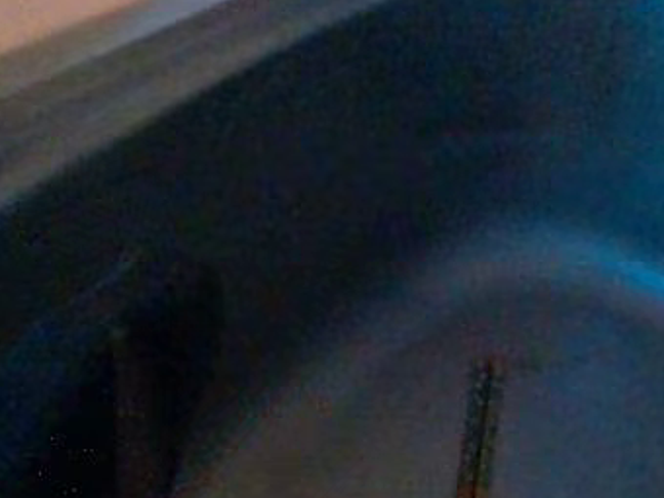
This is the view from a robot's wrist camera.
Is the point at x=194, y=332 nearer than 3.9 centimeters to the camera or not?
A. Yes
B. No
B. No

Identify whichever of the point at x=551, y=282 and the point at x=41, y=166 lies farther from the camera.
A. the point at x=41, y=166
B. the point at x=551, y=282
B. the point at x=551, y=282

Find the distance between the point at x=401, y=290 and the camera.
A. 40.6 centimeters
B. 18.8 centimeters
A. 40.6 centimeters

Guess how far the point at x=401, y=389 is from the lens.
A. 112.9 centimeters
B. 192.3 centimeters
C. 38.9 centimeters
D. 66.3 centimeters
C. 38.9 centimeters

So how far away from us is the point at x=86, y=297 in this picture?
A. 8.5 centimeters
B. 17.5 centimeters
A. 8.5 centimeters

